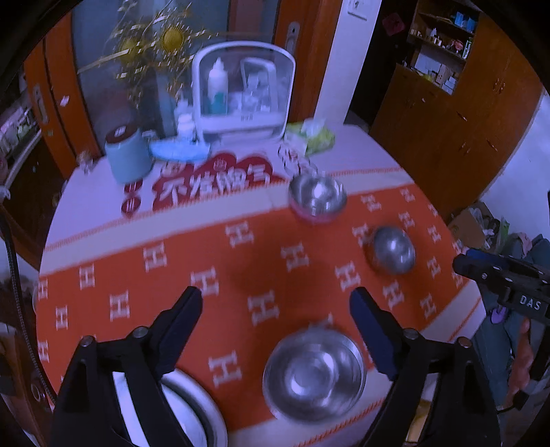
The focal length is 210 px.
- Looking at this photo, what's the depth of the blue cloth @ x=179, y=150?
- Looks like 48.7 cm.
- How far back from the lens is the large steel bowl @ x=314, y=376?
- 27.6 cm or so.
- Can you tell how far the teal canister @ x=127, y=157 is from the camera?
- The teal canister @ x=127, y=157 sits about 39.3 cm away.
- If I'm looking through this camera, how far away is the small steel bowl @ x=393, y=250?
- The small steel bowl @ x=393, y=250 sits about 39.0 cm away.
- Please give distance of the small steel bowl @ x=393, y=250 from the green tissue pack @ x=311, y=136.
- About 38.2 cm apart.
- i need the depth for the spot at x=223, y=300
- Roughly 33.5 cm from the viewpoint.
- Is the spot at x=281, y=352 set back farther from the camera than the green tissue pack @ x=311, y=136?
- No
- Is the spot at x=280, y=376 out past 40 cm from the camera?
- No
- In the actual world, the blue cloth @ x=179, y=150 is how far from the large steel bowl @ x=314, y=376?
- 58.7 cm or so.
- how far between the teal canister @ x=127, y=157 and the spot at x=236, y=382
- Approximately 52.0 cm.
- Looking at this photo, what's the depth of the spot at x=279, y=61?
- That's 41.4 cm.
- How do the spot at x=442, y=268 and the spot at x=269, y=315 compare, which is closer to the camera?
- The spot at x=269, y=315 sits closer.
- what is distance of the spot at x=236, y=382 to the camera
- The depth is 26.0 cm.
